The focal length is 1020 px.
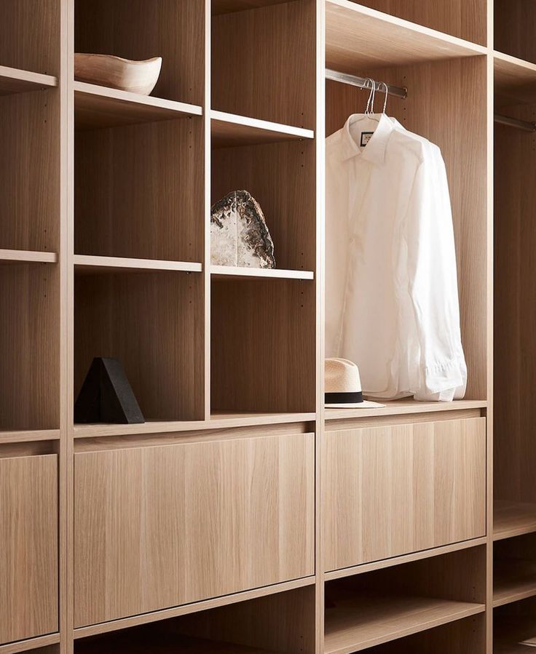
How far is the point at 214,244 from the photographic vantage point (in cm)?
259

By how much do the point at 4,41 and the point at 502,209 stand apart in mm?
2385

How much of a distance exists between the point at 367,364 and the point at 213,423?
97 centimetres

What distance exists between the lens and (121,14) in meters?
2.59

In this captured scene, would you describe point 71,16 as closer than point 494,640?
Yes

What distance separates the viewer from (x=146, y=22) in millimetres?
2527

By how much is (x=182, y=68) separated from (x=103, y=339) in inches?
27.9

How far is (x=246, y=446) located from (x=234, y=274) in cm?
42

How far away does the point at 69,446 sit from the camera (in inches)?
81.4

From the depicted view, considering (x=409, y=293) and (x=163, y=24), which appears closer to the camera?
(x=163, y=24)

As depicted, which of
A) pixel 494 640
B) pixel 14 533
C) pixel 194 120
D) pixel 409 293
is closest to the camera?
pixel 14 533

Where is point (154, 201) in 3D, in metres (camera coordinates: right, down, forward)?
(-0.27, -0.30, 2.48)

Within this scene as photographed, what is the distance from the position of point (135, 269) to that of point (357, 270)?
1139 millimetres

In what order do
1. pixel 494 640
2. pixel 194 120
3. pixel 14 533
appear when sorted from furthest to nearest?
1. pixel 494 640
2. pixel 194 120
3. pixel 14 533

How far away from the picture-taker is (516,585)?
3652mm

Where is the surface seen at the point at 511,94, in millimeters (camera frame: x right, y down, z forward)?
(926, -886, 3877)

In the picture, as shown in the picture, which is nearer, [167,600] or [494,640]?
[167,600]

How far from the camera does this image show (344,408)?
9.48 ft

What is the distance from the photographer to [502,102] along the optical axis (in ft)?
13.1

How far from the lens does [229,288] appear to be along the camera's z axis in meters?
2.87

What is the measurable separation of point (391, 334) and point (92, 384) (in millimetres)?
1203

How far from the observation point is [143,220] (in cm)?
250

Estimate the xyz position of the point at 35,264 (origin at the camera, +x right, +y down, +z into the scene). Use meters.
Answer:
(-0.48, -0.13, 2.11)
